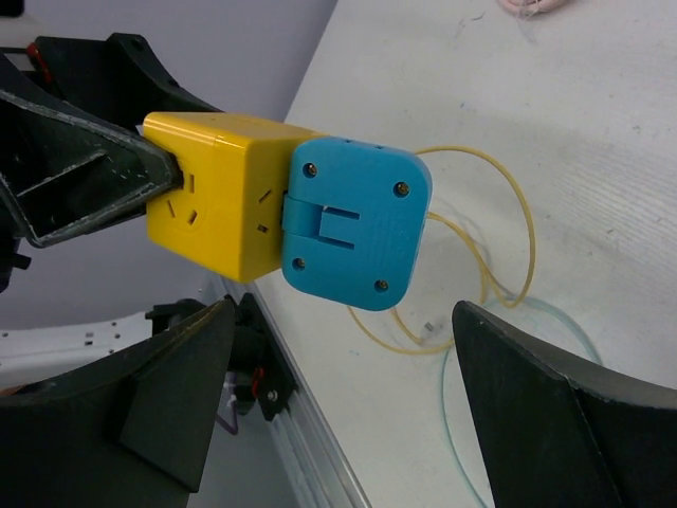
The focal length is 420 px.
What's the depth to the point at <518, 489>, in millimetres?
Approximately 93 mm.
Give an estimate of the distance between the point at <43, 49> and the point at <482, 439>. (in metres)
Just about 0.264 m.
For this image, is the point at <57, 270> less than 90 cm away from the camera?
yes
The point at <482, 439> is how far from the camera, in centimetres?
11.6 cm.
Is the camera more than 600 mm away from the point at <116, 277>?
yes
